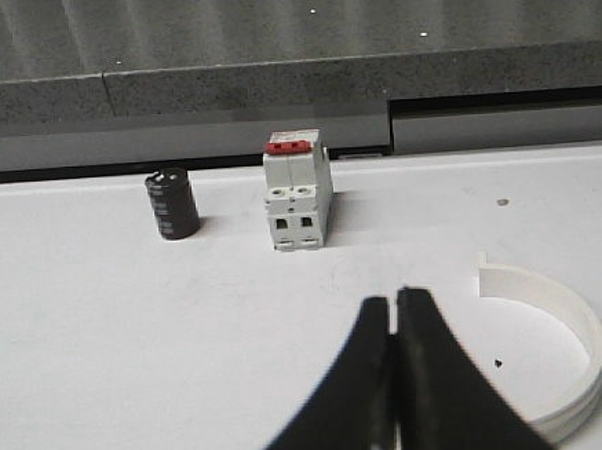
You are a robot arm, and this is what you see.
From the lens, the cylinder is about 48.7 cm away.
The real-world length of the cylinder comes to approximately 5.2 cm.
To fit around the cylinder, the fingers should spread 2.8 cm.
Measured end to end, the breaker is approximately 8.3 cm.
